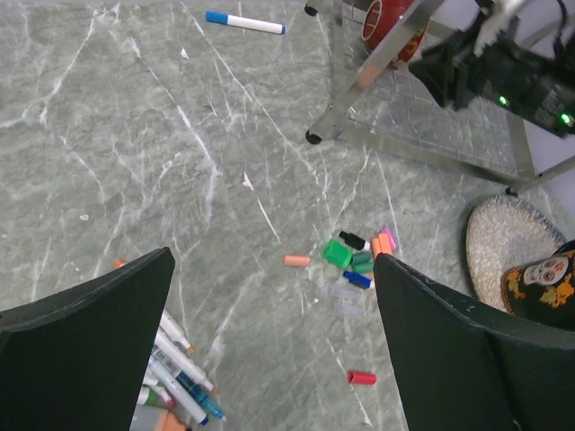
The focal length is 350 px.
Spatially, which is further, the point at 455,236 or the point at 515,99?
the point at 455,236

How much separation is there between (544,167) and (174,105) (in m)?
0.733

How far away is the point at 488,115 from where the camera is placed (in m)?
0.697

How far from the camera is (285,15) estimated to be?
0.567 metres

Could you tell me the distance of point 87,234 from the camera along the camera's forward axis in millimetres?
334

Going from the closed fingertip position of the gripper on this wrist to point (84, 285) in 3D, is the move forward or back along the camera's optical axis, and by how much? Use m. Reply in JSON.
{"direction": "back", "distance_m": 0.049}

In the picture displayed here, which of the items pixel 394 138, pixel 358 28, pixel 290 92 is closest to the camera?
pixel 290 92

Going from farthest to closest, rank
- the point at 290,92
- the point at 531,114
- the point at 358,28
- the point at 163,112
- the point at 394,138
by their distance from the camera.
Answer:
the point at 358,28 → the point at 394,138 → the point at 290,92 → the point at 163,112 → the point at 531,114

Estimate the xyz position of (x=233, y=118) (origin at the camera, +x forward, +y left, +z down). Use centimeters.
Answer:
(45.1, 6.8, -12.8)

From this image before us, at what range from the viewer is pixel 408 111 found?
23.62 inches

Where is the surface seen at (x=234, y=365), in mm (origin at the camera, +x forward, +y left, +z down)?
(343, 50, 144)

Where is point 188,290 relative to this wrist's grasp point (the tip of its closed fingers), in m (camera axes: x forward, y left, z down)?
(0.203, 0.092, 0.055)

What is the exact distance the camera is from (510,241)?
56.5 cm

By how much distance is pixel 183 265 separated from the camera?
0.360 metres

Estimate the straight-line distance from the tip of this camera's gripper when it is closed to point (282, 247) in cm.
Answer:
26.2

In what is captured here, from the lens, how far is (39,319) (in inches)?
2.97

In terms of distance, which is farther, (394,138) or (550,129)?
(394,138)

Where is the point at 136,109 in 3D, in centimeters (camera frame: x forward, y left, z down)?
(40.3, 17.3, -12.5)

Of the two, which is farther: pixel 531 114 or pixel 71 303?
pixel 531 114

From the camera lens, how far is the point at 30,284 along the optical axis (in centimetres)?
30.2

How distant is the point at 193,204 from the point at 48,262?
0.145 m

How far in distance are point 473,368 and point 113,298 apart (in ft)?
0.304

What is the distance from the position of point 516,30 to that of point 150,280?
1.378ft

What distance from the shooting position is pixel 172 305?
341mm

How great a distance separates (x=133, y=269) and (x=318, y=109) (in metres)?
0.450

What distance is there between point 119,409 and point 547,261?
1.784ft

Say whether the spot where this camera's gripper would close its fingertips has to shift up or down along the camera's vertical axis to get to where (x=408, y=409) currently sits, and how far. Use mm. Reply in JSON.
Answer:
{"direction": "down", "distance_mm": 41}
